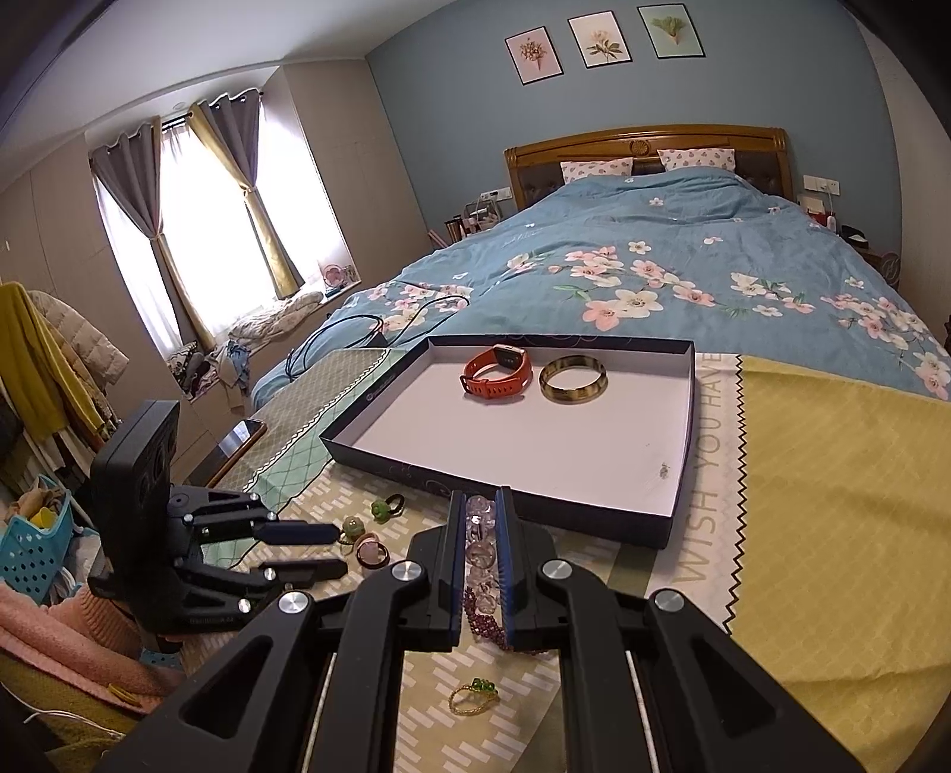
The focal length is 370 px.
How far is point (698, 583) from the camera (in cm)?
15.5
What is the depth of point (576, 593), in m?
0.071
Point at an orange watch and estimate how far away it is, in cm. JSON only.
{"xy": [513, 358], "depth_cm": 36.2}
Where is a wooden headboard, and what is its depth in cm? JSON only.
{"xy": [533, 167], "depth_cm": 196.2}
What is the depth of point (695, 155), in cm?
128.3
